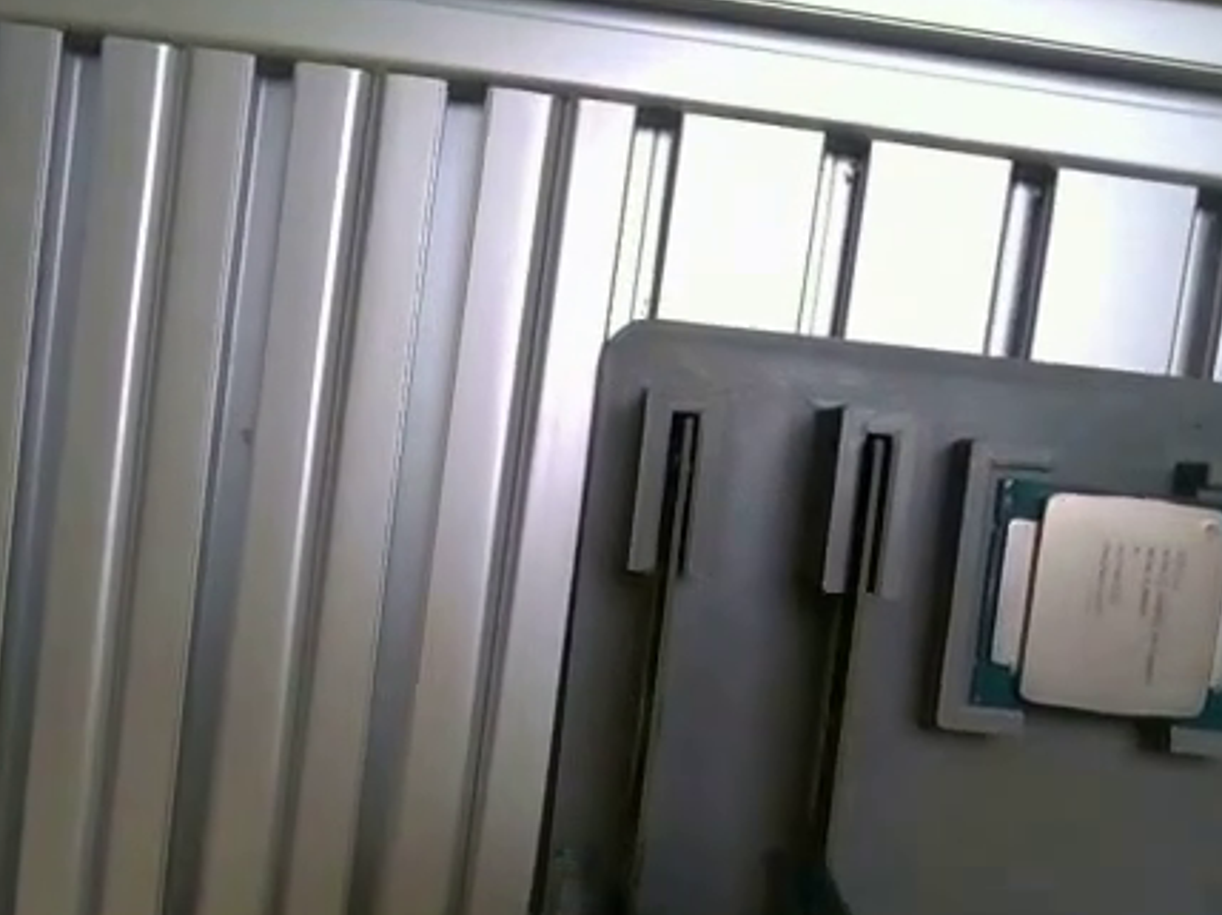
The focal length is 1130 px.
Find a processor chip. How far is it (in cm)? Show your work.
Location: (1126, 625)
Opposite edges: (1115, 714), (1142, 499)
Apparent size = sqrt((1142 - 1115)**2 + (714 - 499)**2) = 217 px
Physical size ~ 4.2 cm
Distance = focal length * physical size / apparent size = 1130 * 4.2 / 217 = 21.9 cm
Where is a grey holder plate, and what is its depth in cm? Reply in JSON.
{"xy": [1049, 848], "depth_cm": 23.4}
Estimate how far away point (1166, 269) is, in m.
0.235
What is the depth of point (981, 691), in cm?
22.2
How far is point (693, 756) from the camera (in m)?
0.233
